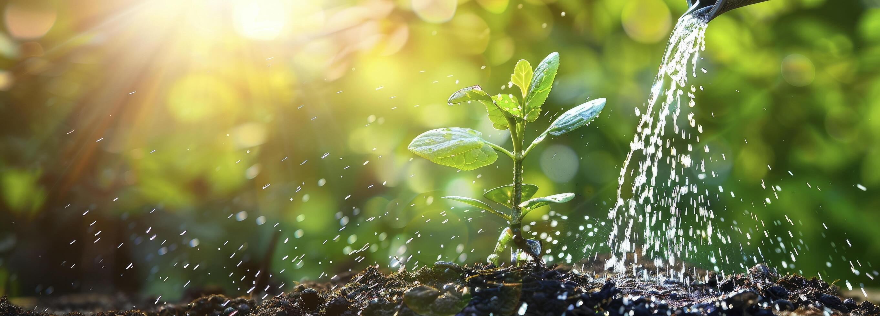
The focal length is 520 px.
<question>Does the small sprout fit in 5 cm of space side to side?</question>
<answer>no</answer>
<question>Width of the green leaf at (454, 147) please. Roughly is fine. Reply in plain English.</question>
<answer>The physical width of the green leaf at (454, 147) comes out to 3 cm.</answer>
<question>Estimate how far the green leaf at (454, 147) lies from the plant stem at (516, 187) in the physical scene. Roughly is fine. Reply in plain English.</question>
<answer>The 3D distance between the plant stem at (516, 187) and the green leaf at (454, 147) comes to 6 cm.</answer>
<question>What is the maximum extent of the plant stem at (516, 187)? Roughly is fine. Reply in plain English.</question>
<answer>The maximum extent of the plant stem at (516, 187) is roughly 10 cm.</answer>
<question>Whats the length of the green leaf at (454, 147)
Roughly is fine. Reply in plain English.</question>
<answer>The estimated length of the green leaf at (454, 147) is 6 cm.</answer>
